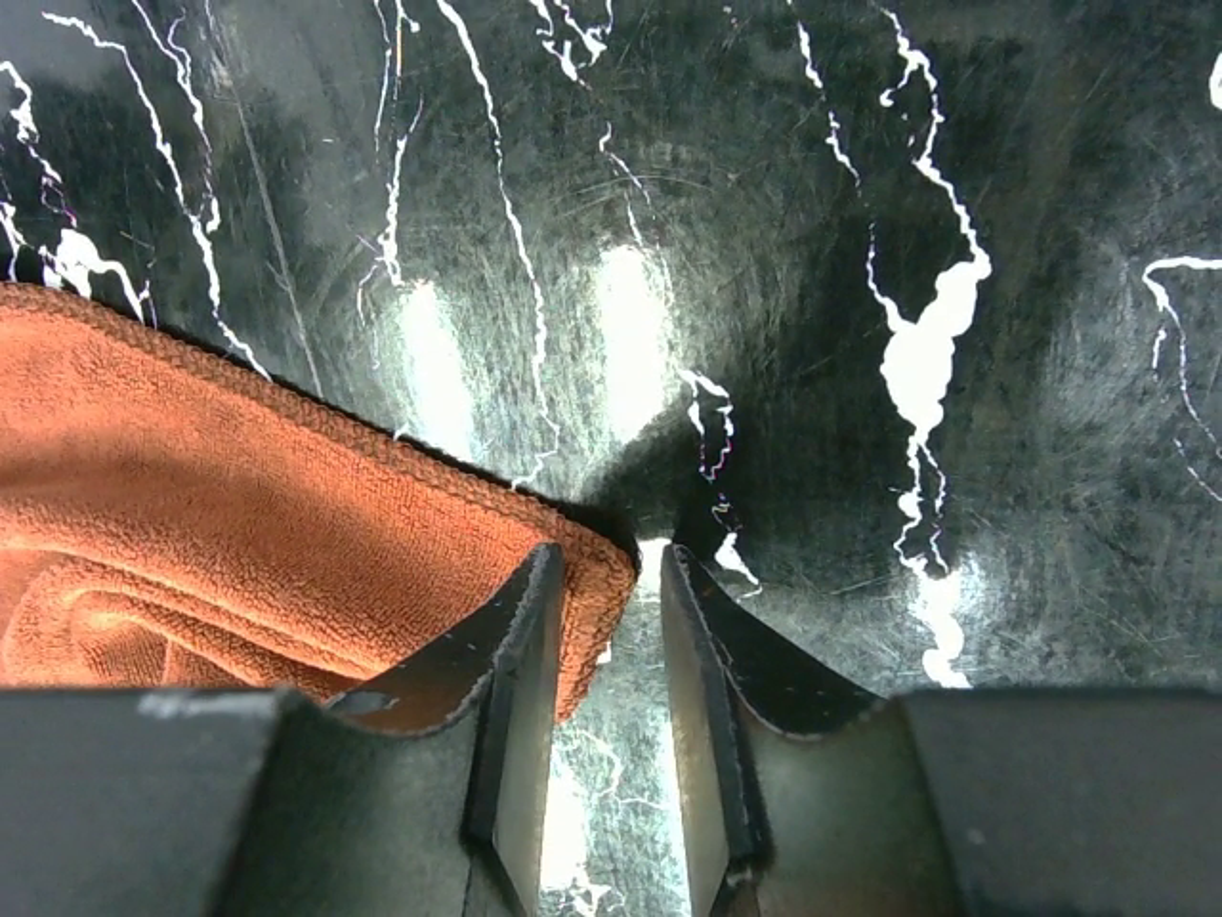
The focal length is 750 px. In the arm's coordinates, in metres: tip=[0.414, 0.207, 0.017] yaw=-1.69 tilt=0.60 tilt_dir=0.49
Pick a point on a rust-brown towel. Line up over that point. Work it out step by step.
Rust-brown towel: pixel (205, 530)
Going straight down, the gripper lands at: (618, 553)
Gap right in the picture ≈ -0.098 m
Gap up in the picture ≈ -0.005 m, ignoring height (the point only appears above the landing spot because of the viewpoint)
Picture right, in the arm's axes = (cos(yaw), sin(yaw)) = (cos(-1.69), sin(-1.69)) = (-0.119, -0.993)
Picture up, in the arm's axes = (-sin(yaw), cos(yaw)) = (0.993, -0.119)
Move = gap right · picture right + gap up · picture up = -0.098 · (-0.119, -0.993) + (-0.005) · (0.993, -0.119) = (0.007, 0.098) m
Goal = tip + move = (0.414, 0.207) + (0.007, 0.098) = (0.421, 0.305) m
Length of the move = √(0.007² + 0.098²) = 0.098 m
Already lined up (within 0.02 m)? 0.098 ≥ 0.02, so no
